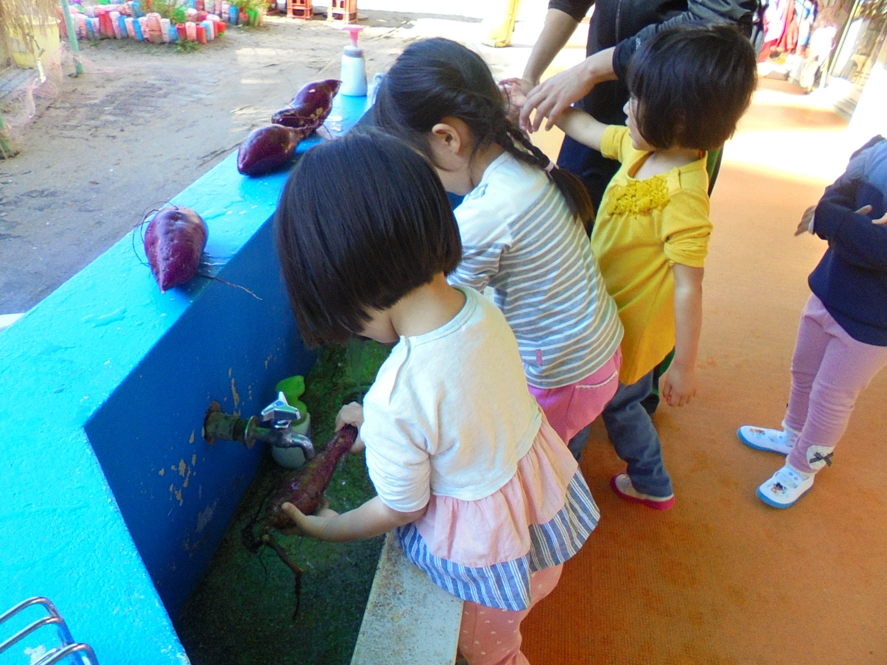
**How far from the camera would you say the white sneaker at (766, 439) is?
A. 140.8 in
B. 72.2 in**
B. 72.2 in

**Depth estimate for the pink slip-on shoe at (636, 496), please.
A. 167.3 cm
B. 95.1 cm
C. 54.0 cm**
A. 167.3 cm

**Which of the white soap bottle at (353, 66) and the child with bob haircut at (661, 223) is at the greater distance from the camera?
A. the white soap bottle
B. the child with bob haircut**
A. the white soap bottle

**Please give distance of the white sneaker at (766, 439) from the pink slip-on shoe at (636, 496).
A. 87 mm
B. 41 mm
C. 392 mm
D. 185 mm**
C. 392 mm

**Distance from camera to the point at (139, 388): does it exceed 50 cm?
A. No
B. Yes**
B. Yes

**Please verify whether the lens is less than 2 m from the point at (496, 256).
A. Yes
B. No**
A. Yes

